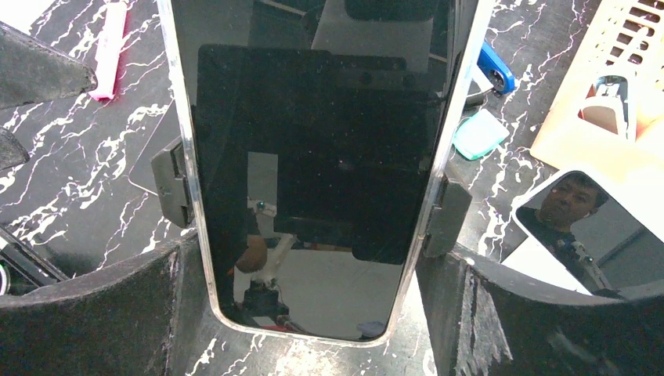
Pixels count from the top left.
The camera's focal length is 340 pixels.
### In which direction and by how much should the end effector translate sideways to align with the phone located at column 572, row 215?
right by 21.1 centimeters

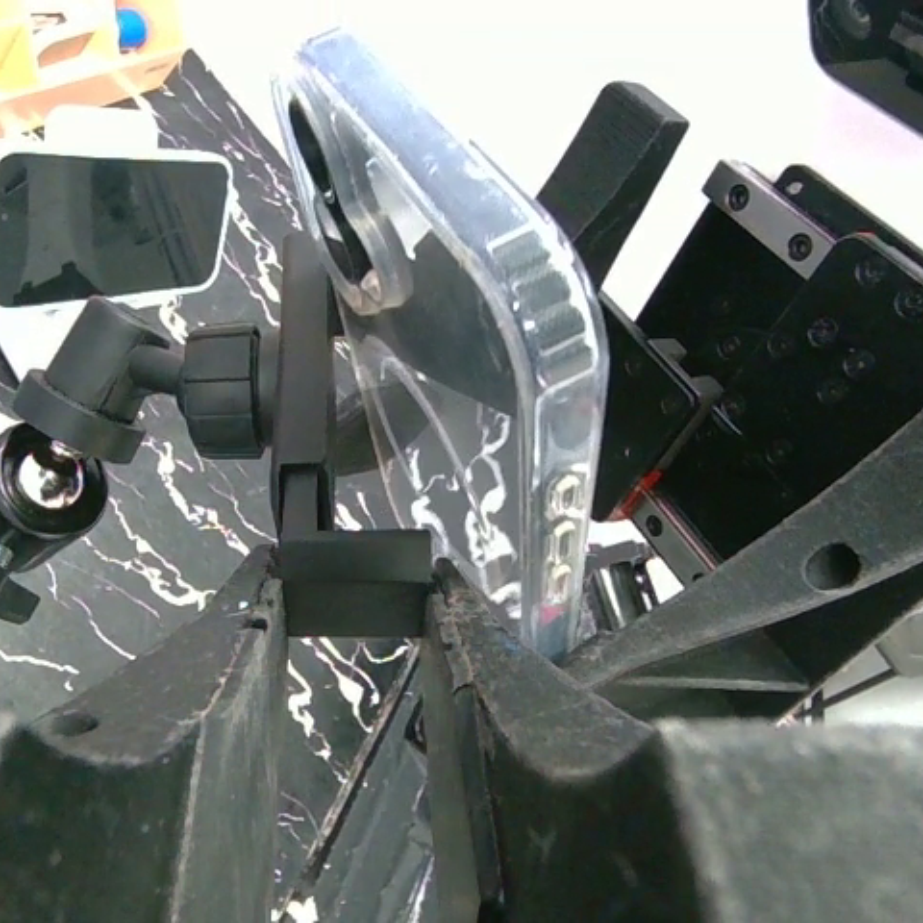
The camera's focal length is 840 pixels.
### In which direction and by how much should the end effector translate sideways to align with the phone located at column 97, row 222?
left by 12.7 centimeters

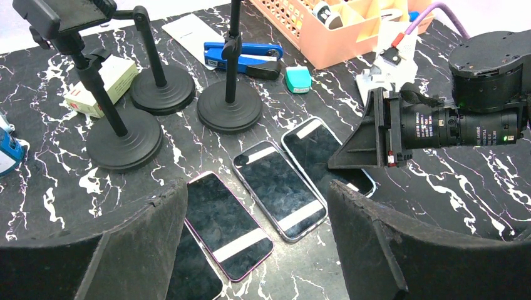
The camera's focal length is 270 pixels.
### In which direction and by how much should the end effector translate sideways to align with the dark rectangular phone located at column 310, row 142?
right by 8.2 centimeters

